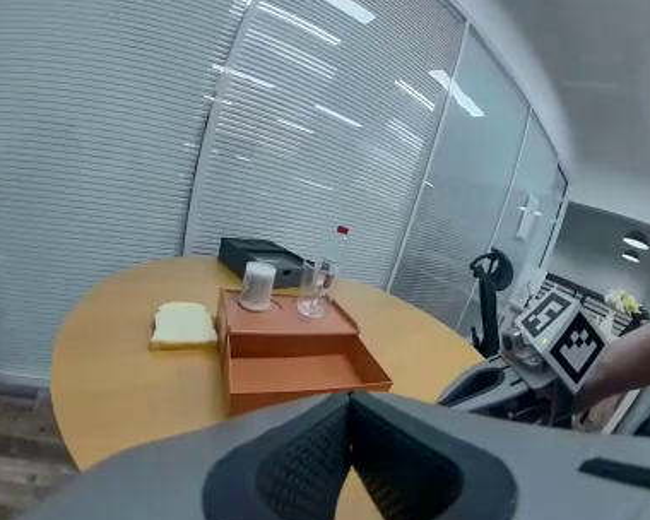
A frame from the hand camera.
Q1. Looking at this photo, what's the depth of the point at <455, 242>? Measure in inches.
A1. 66.9 inches

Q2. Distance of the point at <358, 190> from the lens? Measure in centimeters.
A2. 119.5 centimeters

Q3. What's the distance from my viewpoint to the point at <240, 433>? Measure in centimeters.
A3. 6.9 centimeters

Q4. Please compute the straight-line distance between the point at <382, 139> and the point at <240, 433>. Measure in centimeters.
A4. 129.3 centimeters

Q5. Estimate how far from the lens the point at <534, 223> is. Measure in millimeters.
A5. 2347 millimeters

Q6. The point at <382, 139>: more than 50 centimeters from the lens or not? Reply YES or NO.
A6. YES

